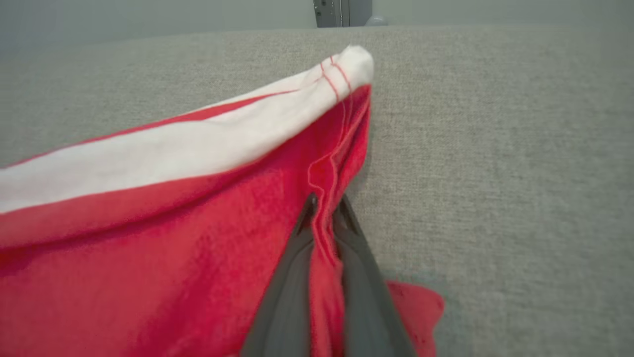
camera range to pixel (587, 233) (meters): 0.081
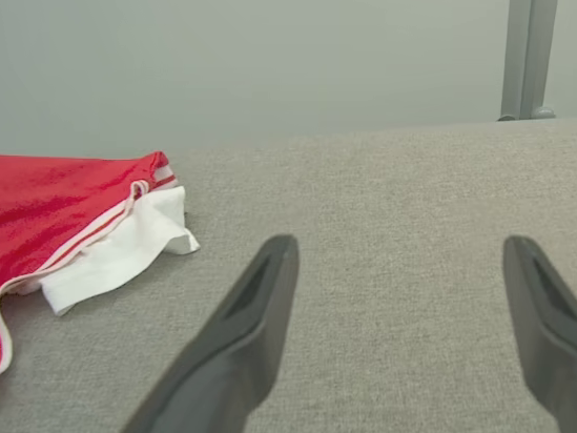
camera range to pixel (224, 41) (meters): 0.624
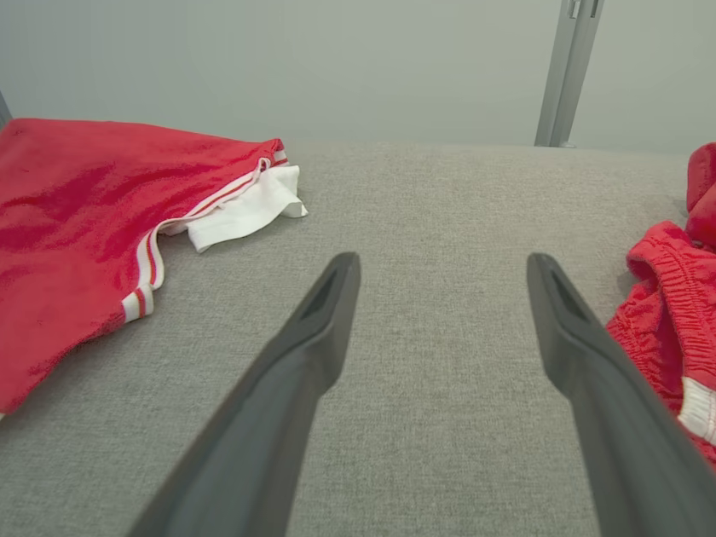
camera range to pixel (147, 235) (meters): 0.273
